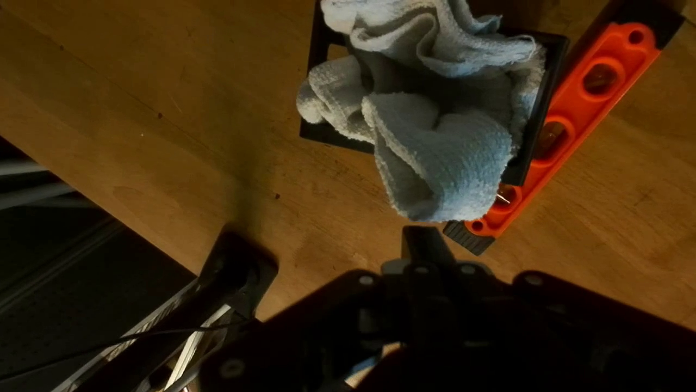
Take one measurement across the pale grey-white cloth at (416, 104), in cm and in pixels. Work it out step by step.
Physical size ≈ 12.1 cm
Endpoints: (308, 77), (522, 131)
Size in the image = sqrt((522 - 308)^2 + (131 - 77)^2) = 221 px
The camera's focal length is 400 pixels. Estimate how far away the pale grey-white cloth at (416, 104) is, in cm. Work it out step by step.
Depth = focal length * physical size / size in the image = 400 * 12.1 / 221 = 21.9 cm
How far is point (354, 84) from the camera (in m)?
0.22
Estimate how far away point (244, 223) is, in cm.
44.0
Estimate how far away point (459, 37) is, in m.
0.18
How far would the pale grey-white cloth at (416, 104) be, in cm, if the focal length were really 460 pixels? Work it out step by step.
Depth = focal length * physical size / size in the image = 460 * 12.1 / 221 = 25.2 cm
